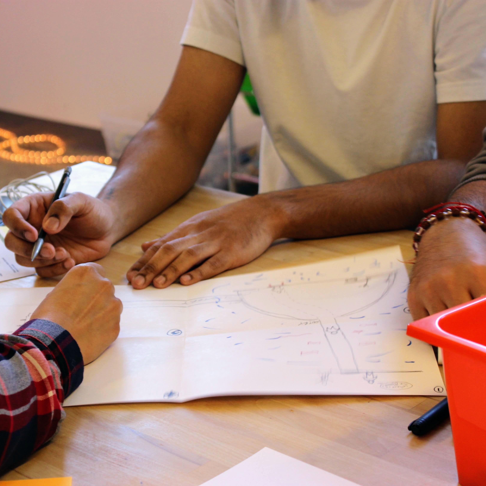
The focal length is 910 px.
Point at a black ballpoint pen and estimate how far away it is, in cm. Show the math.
Pixel: (56, 197)
Edge pixels: (31, 260), (70, 167)
Apparent size = √((70 - 31)² + (260 - 167)²) = 101 px
Real size ≈ 11.0 cm
Distance from the camera = focal length × real size / apparent size = 910 × 11.0 / 101 = 99.1 cm
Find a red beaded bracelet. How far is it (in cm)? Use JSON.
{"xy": [455, 213], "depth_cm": 89.1}
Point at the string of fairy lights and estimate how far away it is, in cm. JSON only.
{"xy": [14, 143], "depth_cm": 312.7}
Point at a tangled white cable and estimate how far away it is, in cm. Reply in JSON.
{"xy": [14, 192], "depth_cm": 111.9}
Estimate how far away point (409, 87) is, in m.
1.109
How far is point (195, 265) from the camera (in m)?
0.938
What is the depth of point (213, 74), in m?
1.183
